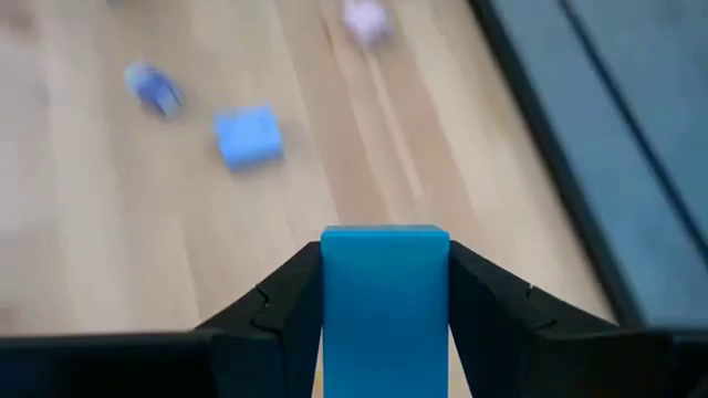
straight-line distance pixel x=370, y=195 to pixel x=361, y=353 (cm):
26.9
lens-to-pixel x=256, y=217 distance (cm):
33.6
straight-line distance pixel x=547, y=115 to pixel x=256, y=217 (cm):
33.7
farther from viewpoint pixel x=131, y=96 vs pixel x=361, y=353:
pixel x=131, y=96
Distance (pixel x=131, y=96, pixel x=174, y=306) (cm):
20.8
